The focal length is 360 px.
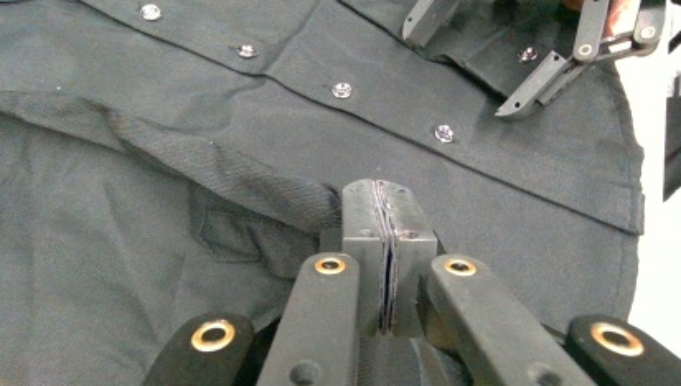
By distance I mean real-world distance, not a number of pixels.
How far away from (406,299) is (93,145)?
182 millimetres

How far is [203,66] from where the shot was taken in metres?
0.212

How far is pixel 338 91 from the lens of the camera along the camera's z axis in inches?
8.24

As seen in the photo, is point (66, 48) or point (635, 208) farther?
point (66, 48)

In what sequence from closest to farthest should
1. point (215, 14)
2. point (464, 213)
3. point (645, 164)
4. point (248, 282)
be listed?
point (248, 282)
point (464, 213)
point (645, 164)
point (215, 14)

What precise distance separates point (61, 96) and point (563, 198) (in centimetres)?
26.7

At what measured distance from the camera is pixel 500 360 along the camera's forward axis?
1.99 inches

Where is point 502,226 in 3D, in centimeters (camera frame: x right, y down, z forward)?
(8.2, 1.7, 18.1)

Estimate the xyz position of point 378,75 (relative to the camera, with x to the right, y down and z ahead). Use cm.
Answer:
(2.3, -7.2, 21.9)

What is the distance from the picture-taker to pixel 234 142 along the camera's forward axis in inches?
7.48

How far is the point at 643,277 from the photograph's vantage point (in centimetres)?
17.7

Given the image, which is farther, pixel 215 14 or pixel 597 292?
pixel 215 14

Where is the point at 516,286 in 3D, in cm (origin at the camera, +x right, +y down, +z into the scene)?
(8.3, 4.4, 16.8)

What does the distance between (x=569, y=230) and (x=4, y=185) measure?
282 millimetres

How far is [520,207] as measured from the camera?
0.186 meters

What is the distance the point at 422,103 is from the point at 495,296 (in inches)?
6.48

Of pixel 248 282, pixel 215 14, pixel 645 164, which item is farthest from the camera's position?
pixel 215 14

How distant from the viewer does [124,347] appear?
5.77 inches

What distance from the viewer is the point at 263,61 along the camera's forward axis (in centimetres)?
21.6

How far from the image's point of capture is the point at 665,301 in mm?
172

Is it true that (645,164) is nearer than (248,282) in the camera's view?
No

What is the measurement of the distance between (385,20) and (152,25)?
0.149 m

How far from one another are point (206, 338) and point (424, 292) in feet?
0.153
